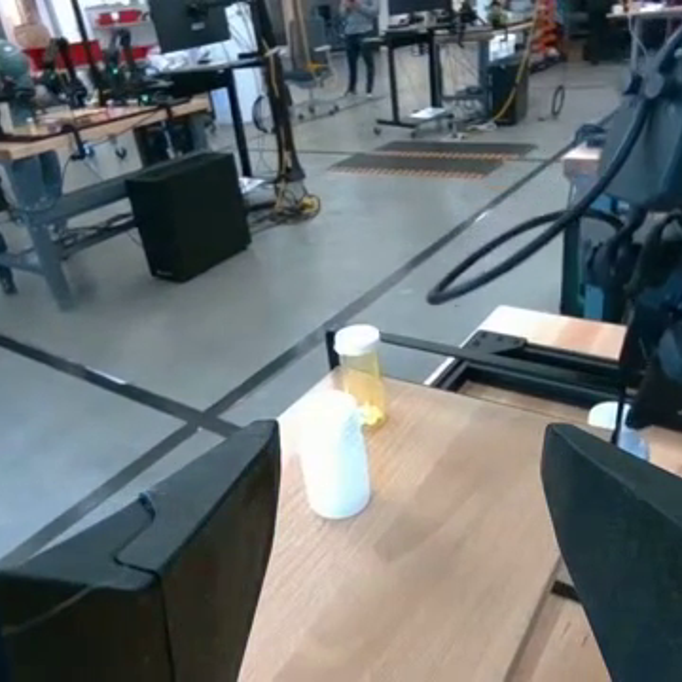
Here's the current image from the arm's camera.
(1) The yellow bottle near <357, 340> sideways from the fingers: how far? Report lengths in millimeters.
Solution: About 17 millimeters to the left, I think.
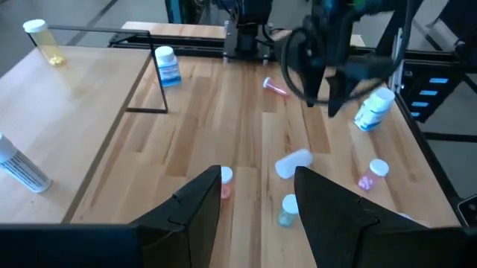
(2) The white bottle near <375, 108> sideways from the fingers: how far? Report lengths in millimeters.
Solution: About 244 millimeters to the right, I think.
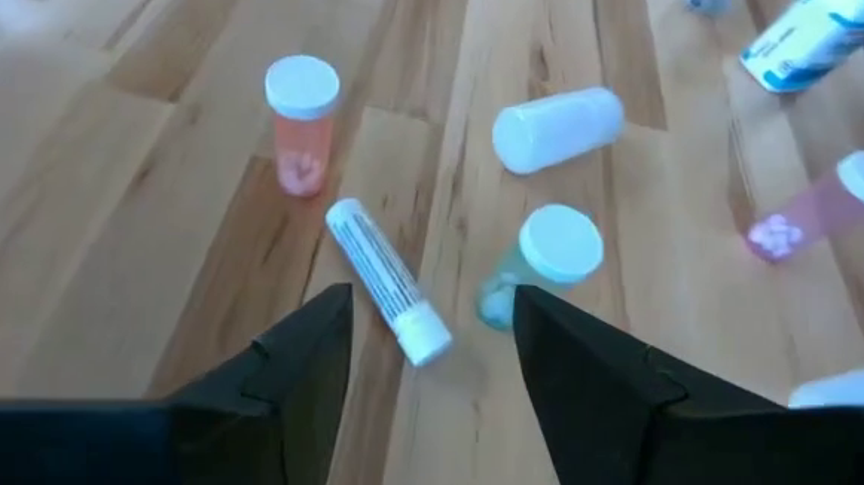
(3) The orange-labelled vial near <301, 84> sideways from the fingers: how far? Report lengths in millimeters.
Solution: About 45 millimeters to the left, I think.
